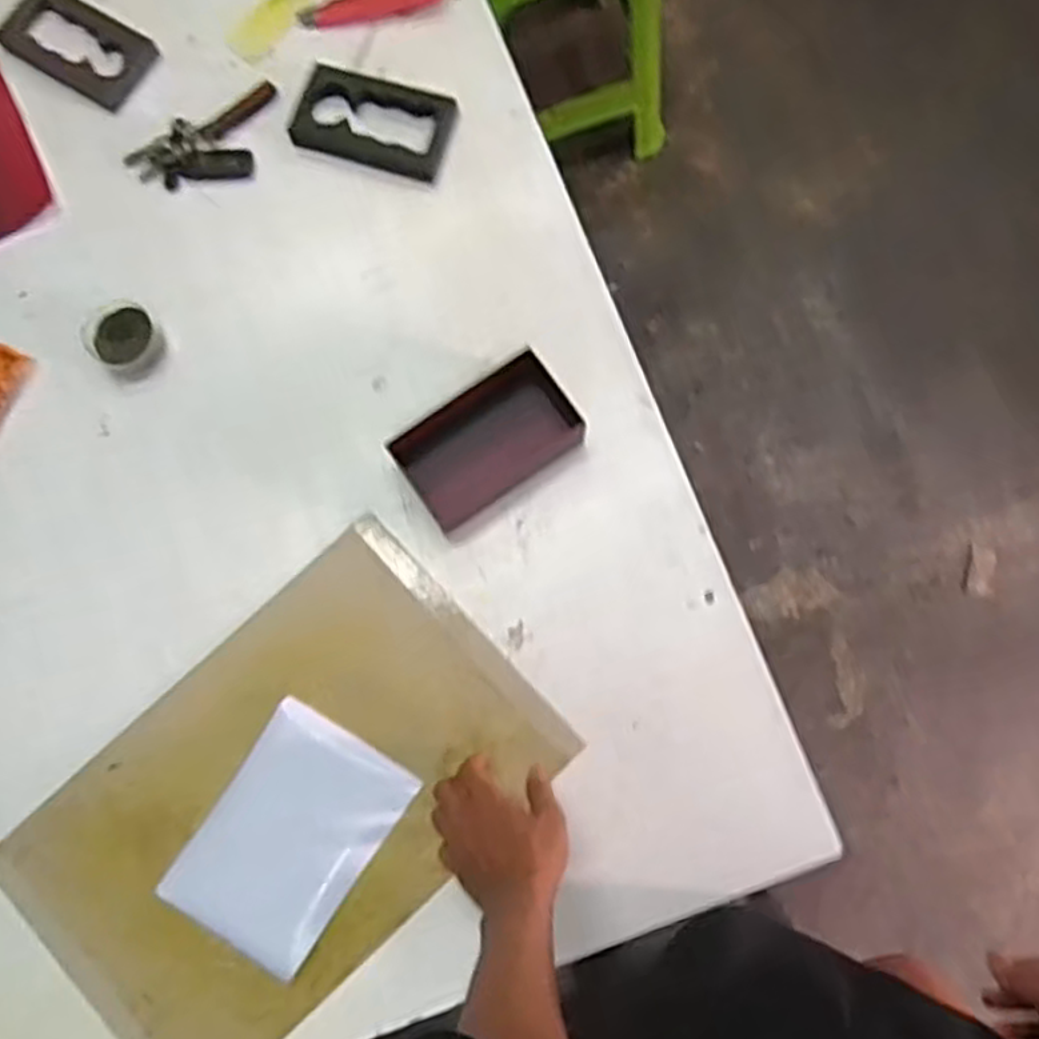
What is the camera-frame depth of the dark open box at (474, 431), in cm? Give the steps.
Edge pixels: (415, 494), (563, 390)
True span parallel to the image plane ≈ 16.0 cm
Apparent span = √((563 − 415)² + (494 − 390)²) = 181 px
Focal length ≈ 900 px
Depth = focal length × true span ÷ apparent span = 900 × 16.0 ÷ 181 = 79.6 cm
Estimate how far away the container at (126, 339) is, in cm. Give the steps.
Edge pixels: (86, 338), (164, 338)
True span parallel to the image plane ≈ 7.2 cm
Apparent span = 164 − 86 = 78 px
Depth = focal length × true span ÷ apparent span = 900 × 7.2 ÷ 78 = 83.1 cm
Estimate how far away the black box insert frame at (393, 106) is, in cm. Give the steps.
Edge pixels: (297, 102), (448, 145)
True span parallel to the image plane ≈ 15.3 cm
Apparent span = √((448 − 297)² + (145 − 102)²) = 157 px
Depth = focal length × true span ÷ apparent span = 900 × 15.3 ÷ 157 = 87.7 cm
